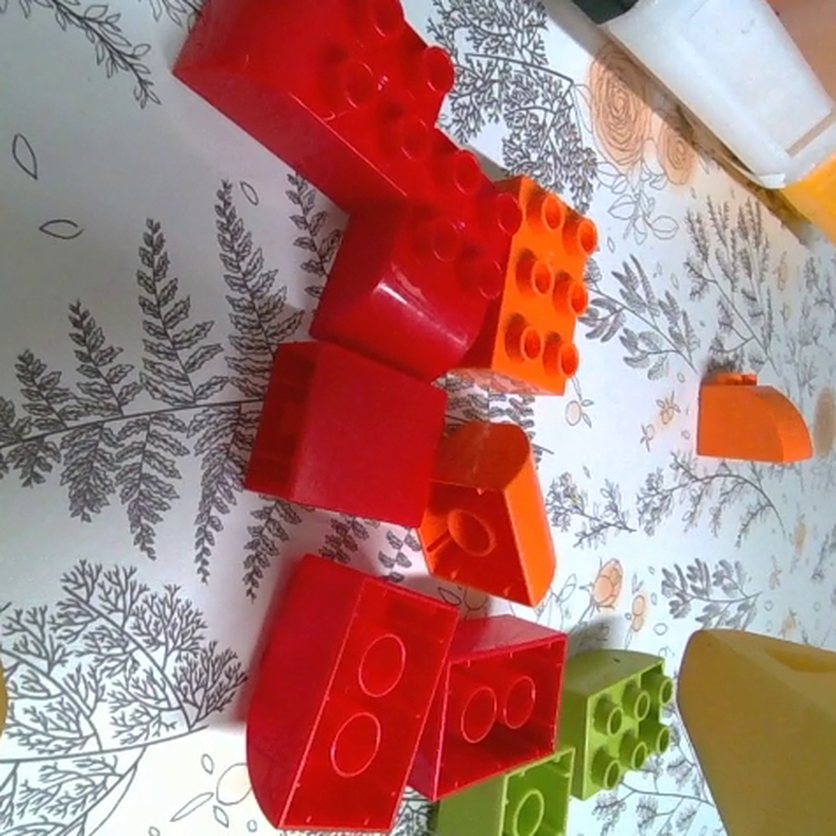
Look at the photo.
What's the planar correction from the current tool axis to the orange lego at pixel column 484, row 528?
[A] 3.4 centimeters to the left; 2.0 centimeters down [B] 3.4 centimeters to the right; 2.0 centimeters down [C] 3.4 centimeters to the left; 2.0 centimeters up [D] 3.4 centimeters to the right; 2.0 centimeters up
B

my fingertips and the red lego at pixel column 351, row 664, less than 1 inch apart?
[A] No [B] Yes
A

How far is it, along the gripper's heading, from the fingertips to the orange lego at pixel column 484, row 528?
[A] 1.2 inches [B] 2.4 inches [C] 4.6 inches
B

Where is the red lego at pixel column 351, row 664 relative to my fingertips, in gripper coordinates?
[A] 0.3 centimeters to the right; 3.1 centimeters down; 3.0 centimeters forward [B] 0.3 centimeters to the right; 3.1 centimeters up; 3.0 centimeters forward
A

